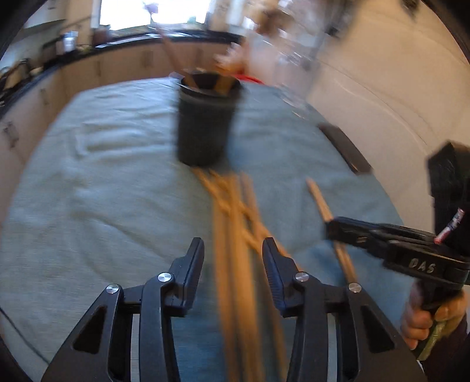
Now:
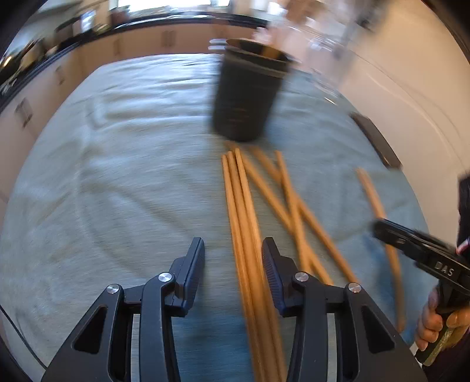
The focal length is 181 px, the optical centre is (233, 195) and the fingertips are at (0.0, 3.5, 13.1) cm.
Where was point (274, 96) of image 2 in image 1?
[230, 125]
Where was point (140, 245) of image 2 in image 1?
[122, 263]
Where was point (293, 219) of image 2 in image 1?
[255, 234]
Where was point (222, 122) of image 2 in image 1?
[183, 152]
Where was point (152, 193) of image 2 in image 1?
[128, 218]
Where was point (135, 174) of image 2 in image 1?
[113, 202]
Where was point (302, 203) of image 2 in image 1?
[259, 220]
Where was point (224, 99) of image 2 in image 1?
[183, 133]
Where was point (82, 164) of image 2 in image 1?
[67, 193]
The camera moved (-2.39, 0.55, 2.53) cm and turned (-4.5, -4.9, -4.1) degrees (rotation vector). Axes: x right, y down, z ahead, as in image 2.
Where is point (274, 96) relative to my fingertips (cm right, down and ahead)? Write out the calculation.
In image 1: (230, 125)
Lens distortion: too large to triangulate
Depth ≈ 15.8 cm
Right of the camera ≈ 4.1 cm
Down from the camera ≈ -9.9 cm
Offset = (right, down, depth) - fingertips = (4.1, -9.9, 15.8) - (0.0, 3.5, 13.1) = (4.1, -13.4, 2.7) cm
Between the fingers? no
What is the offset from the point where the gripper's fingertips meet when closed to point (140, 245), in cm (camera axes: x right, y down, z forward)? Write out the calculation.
In image 1: (122, 263)
Lens distortion: too large to triangulate
Depth ≈ 12.0 cm
Right of the camera ≈ -7.1 cm
Down from the camera ≈ 3.8 cm
Offset = (right, down, depth) - fingertips = (-7.1, 3.8, 12.0) - (0.0, 3.5, 13.1) = (-7.1, 0.3, -1.1) cm
Between the fingers? no
